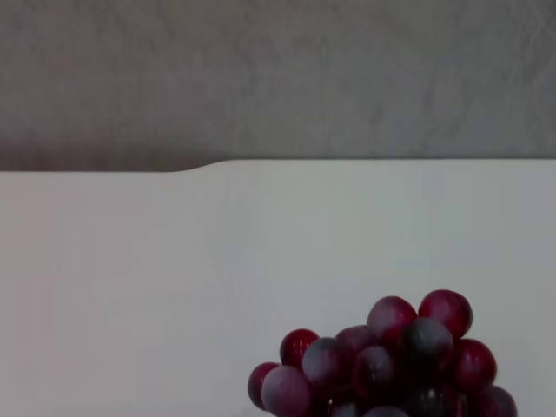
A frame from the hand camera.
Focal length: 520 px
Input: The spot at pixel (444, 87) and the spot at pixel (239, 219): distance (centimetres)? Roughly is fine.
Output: 20 cm
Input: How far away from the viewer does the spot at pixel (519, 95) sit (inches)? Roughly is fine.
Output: 17 in
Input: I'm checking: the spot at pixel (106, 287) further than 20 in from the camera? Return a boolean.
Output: False
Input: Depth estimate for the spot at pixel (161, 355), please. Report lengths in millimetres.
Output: 277 mm
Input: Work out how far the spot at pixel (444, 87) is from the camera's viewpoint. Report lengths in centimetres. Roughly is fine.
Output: 44 cm
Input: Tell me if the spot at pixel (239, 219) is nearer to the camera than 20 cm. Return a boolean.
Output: False
